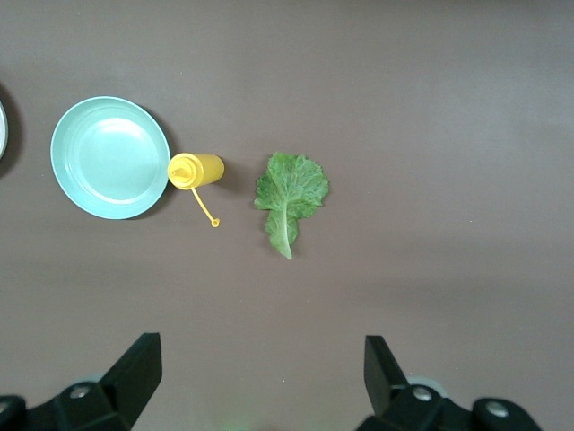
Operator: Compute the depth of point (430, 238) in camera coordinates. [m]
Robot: Around 0.601 m.
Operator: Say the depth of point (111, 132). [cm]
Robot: Around 57.4 cm.
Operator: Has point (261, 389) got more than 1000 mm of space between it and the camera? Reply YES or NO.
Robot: NO.
